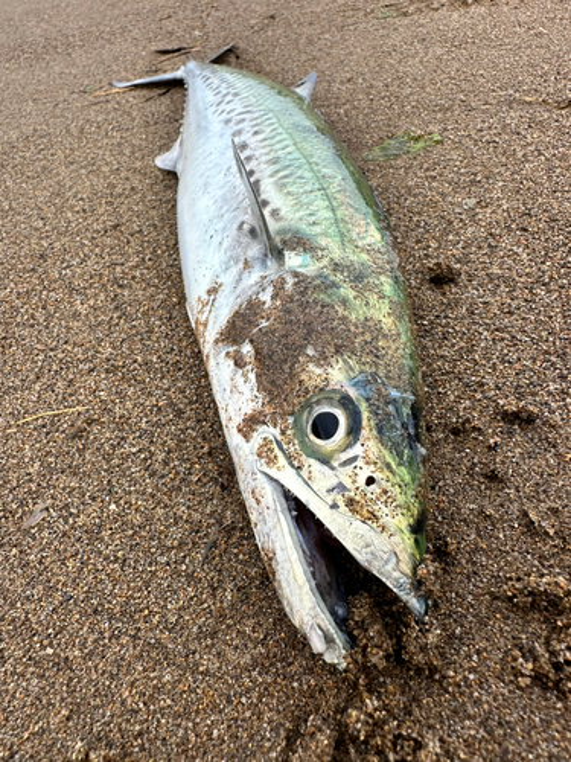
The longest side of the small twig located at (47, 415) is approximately 32 mm.
